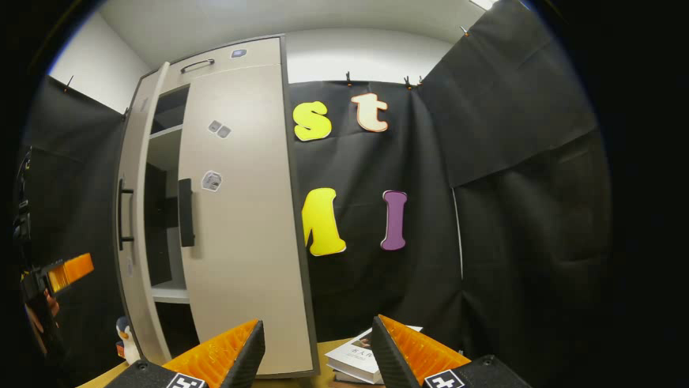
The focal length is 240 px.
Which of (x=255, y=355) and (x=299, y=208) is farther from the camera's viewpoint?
(x=299, y=208)

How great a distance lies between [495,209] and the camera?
2.800 feet

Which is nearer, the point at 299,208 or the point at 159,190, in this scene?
the point at 299,208

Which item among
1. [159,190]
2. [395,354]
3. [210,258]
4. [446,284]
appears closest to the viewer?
[395,354]

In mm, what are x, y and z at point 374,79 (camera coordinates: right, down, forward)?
(198, -754, 1184)

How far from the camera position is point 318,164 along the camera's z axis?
3.264 feet

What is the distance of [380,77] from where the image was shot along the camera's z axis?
119.6 centimetres

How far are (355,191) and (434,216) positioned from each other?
1.287 feet

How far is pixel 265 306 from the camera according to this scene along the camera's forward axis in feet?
1.13

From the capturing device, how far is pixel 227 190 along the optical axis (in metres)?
0.39

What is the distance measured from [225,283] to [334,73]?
1253mm

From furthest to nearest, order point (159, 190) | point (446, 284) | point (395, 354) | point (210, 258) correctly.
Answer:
point (446, 284)
point (159, 190)
point (210, 258)
point (395, 354)

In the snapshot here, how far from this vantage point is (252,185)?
398 mm

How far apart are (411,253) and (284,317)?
77.8 cm

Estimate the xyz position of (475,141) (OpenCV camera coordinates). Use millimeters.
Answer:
(587, -300, 908)

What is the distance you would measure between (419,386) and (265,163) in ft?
1.39

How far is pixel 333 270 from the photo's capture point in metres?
0.92

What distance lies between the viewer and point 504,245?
0.80 meters

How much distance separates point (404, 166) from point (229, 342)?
3.527 feet

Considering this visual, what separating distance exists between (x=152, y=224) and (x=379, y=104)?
1149 millimetres

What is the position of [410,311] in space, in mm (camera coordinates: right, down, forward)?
(331, 596, 957)

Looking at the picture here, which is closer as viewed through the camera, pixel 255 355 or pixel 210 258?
pixel 255 355

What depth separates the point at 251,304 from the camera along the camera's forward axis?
34.2 centimetres
